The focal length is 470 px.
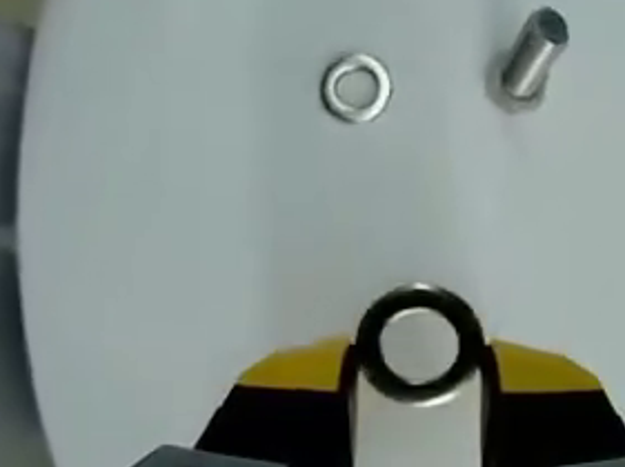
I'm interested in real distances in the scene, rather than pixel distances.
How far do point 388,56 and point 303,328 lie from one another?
14.2 centimetres

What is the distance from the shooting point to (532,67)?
0.567 feet

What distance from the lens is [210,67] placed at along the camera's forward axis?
243 millimetres

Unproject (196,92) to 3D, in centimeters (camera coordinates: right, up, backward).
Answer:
(-6.5, 7.3, -24.4)

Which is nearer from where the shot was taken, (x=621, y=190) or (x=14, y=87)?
(x=621, y=190)

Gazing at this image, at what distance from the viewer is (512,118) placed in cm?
21.4

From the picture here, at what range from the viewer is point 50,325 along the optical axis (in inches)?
10.02

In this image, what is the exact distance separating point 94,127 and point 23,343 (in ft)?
0.490

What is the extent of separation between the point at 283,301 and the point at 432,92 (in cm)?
12.7

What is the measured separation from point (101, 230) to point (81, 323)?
56 mm

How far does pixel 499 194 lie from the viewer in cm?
21.4

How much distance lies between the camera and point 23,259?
0.260 m

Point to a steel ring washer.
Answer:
(419, 343)

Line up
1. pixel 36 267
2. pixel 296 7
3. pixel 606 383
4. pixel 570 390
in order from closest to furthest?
pixel 570 390 → pixel 606 383 → pixel 296 7 → pixel 36 267

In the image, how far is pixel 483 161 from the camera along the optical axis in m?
0.216

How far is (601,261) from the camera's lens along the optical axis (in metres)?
0.203

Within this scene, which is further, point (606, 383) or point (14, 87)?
point (14, 87)

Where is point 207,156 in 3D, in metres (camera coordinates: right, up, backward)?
(-0.055, 0.038, -0.240)
